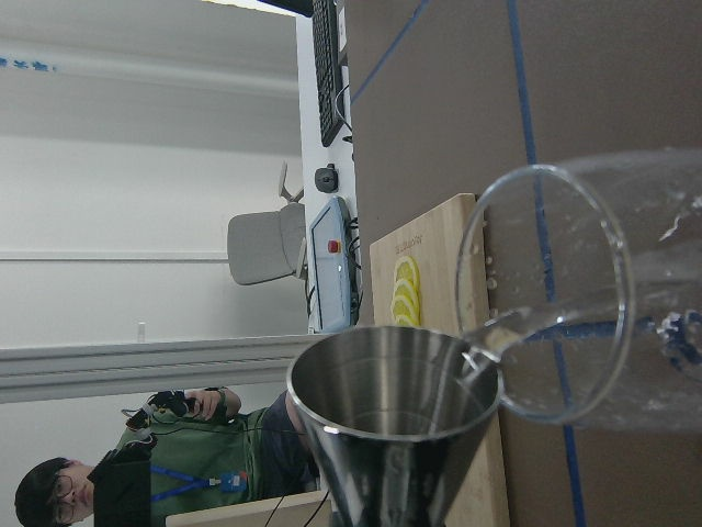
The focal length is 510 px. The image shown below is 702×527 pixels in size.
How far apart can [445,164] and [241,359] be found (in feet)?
1.187

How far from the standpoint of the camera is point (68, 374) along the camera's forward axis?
606 mm

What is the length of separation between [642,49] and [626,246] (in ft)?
0.928

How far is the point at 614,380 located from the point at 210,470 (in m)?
1.703

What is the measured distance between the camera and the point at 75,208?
97.32 inches

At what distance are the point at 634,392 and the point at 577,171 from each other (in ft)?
0.171

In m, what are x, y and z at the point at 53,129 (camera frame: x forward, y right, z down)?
(2.504, -1.469, -0.676)

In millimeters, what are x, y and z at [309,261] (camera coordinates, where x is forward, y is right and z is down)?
(1417, -116, -13)

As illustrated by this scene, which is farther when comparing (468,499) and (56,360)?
(56,360)

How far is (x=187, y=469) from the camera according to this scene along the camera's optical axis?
1601 mm

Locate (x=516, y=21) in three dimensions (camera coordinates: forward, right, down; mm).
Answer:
(437, 141, -210)

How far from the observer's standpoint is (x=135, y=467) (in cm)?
116.4

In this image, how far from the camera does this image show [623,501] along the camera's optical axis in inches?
13.17

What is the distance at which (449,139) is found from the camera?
54.0 centimetres

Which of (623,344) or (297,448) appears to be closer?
(623,344)

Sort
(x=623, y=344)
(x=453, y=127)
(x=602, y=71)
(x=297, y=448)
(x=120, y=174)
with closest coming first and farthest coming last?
1. (x=623, y=344)
2. (x=602, y=71)
3. (x=453, y=127)
4. (x=297, y=448)
5. (x=120, y=174)

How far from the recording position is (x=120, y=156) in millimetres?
2585

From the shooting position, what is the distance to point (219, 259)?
8.697 feet

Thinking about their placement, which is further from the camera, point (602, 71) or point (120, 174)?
point (120, 174)

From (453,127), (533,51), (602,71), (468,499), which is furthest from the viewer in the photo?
(453,127)

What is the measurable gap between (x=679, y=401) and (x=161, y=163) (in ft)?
9.201

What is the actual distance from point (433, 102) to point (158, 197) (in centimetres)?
231.6

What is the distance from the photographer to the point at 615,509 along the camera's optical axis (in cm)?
34.0
